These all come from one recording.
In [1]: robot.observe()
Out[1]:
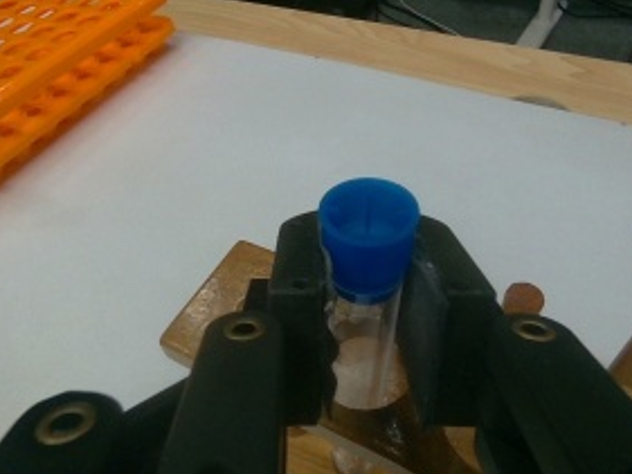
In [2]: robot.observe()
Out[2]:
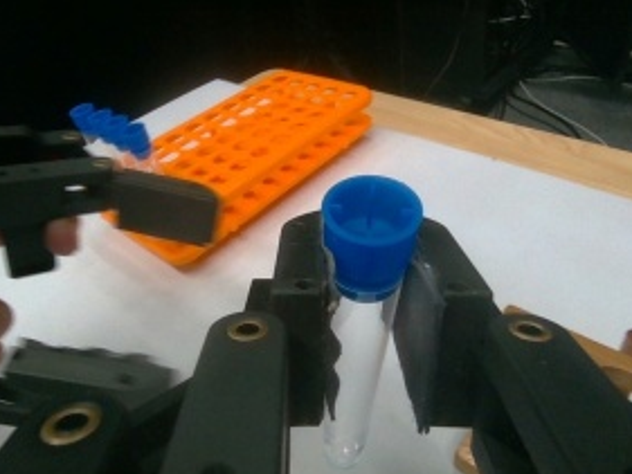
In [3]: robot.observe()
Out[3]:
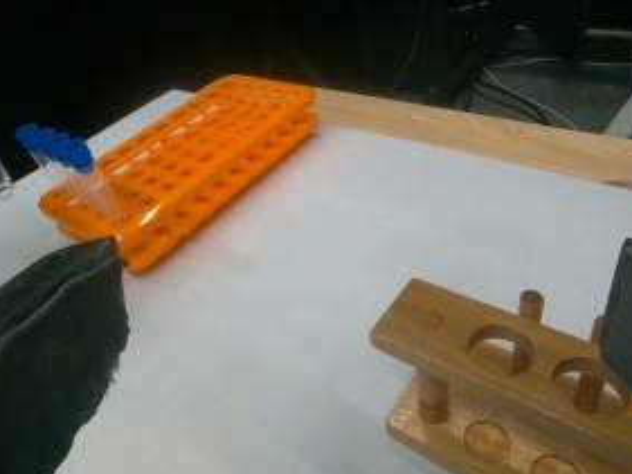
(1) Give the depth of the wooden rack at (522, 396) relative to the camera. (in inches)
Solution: 6.3 inches.
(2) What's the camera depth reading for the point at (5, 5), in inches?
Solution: 38.5 inches.
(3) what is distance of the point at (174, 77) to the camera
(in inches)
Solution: 55.4 inches.
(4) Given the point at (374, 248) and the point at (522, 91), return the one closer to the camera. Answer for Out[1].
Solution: The point at (374, 248).
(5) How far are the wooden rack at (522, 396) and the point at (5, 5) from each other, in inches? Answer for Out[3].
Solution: 47.3 inches.
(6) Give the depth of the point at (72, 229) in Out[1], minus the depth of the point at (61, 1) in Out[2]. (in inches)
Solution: -29.3 inches.
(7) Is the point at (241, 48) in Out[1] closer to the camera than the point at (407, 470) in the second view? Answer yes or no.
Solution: No.
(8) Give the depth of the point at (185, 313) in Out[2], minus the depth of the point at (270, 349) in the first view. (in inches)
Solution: 10.5 inches.
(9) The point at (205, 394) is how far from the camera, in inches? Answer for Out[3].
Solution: 11.3 inches.
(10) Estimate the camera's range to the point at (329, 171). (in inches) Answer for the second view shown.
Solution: 17.2 inches.
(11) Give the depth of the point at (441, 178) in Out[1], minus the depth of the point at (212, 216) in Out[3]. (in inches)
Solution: -6.4 inches.
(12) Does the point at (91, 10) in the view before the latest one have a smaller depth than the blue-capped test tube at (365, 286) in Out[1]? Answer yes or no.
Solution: No.
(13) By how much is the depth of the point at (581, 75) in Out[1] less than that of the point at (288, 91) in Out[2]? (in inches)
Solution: 5.5 inches.
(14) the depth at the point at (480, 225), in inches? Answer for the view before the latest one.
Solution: 14.0 inches.
